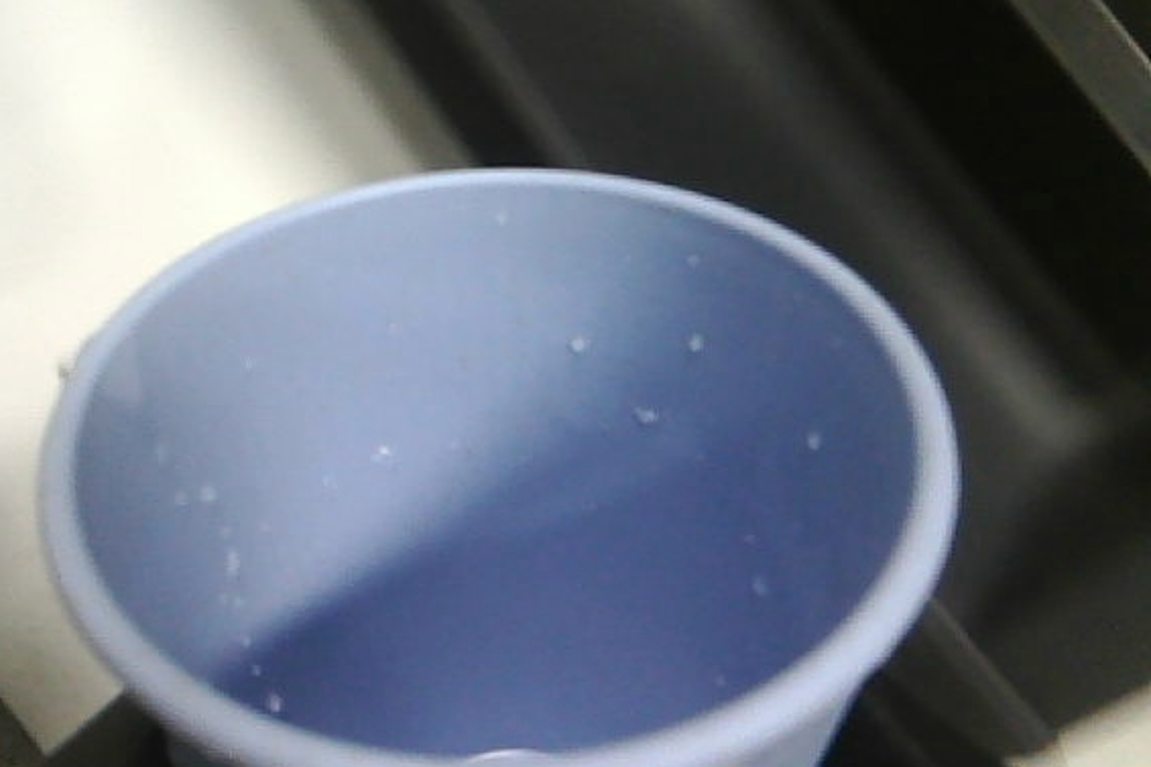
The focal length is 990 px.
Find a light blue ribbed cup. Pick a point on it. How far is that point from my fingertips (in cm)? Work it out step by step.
Where the fingertips would meet: at (513, 719), depth ≈ 11.7 cm
Light blue ribbed cup: at (552, 475), depth ≈ 14.1 cm
Ahead = object depth − fingertip depth = 14.1 − 11.7 = 2.4 cm
Right of the fingertips ≈ 0.6 cm
Down from the fingertips ≈ -2.8 cm
Total distance = √(ahead² + right² + down²) = √(2.4² + 0.6² + (-2.8)²) = 3.7 cm
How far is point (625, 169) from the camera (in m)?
0.30
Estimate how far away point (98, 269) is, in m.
0.40
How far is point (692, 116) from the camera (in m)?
0.30
